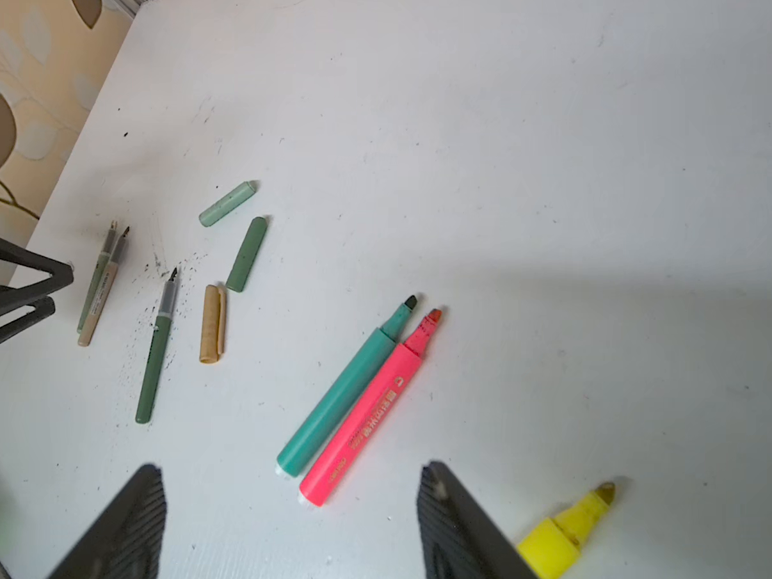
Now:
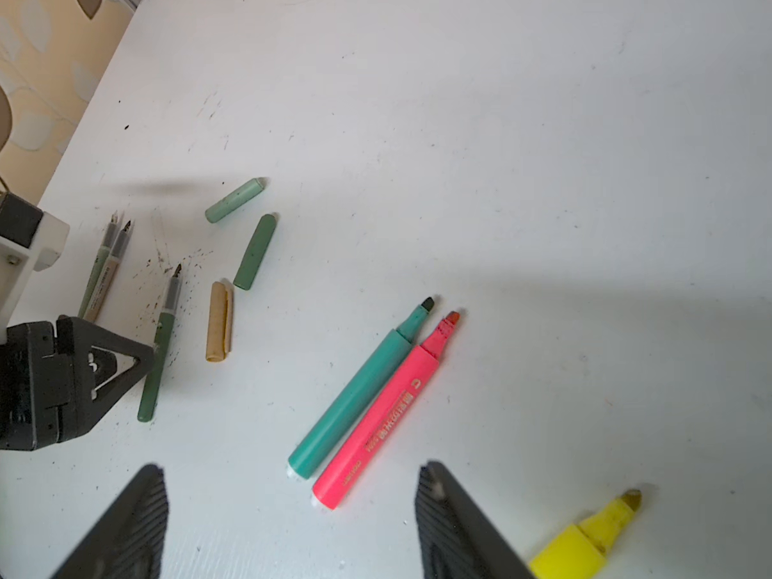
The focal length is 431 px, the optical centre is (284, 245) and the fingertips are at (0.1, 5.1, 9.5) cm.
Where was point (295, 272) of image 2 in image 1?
[285, 273]
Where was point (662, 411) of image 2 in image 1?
[637, 404]
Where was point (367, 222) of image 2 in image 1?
[353, 223]
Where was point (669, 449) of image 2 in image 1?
[644, 442]
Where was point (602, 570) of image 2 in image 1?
[577, 562]
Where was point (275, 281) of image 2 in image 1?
[266, 282]
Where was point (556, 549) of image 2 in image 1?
[532, 542]
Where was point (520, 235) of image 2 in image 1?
[501, 231]
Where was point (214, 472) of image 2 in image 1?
[208, 471]
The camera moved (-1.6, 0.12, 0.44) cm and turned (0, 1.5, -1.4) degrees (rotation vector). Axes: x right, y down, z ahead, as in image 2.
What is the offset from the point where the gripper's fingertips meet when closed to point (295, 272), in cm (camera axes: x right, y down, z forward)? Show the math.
Match in image 1: (285, 273)
Lens distortion: small
Without the rotation = (285, 273) rotated by (0, -1.5, 1.4) degrees = (273, 273)
Shift in x = 273 − 295 = -22 px
Pixels from centre = 273 − 284 = -11 px
Depth = (focal length × move right − pixels from centre × move ahead) ÷ shift = (431 × (-1.6) − (-11) × 0.44) ÷ (-22) = (-689.6 − (-4.84)) ÷ (-22) = -684.76 ÷ (-22) = 31.1 cm
Right of the camera = (x − centre x) × depth ÷ focal length = (295 − 284) × 31.1 ÷ 431 = 0.8 cm
Down from the camera = (y − centre y) × depth ÷ focal length = (272 − 245) × 31.1 ÷ 431 = 1.9 cm
Offset = (right, down, depth) − fingertips = (0.8, 1.9, 31.1) − (0.1, 5.1, 9.5) = (0.7, -3.2, 21.6) cm
Would closing now pinch that exact spot? no
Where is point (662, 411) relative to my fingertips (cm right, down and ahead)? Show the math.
Match in image 1: (637, 404)
Lens distortion: small
Without the rotation = (637, 404) rotated by (0, -1.5, 1.4) degrees = (615, 409)
Shift in x = 615 − 662 = -47 px
Pixels from centre = 615 − 284 = 331 px
Depth = (focal length × move right − pixels from centre × move ahead) ÷ shift = (431 × (-1.6) − 331 × 0.44) ÷ (-47) = (-689.6 − 145.64) ÷ (-47) = -835.24 ÷ (-47) = 17.8 cm
Right of the camera ≈ 15.6 cm
Down from the camera ≈ 6.4 cm
Offset = (right, down, depth) − fingertips = (15.6, 6.4, 17.8) − (0.1, 5.1, 9.5) = (15.5, 1.3, 8.3) cm
Would closing now pinch that exact spot? no
